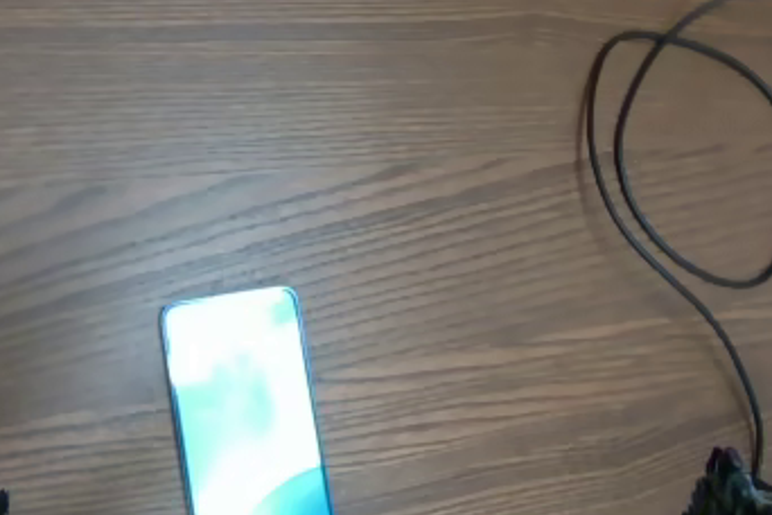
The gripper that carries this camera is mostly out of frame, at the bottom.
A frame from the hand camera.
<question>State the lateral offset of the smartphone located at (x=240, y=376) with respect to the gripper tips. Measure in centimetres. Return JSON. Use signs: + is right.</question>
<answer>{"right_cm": -6.2}</answer>
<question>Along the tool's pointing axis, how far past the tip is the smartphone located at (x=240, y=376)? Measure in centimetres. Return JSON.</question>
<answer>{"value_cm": 25.9}</answer>
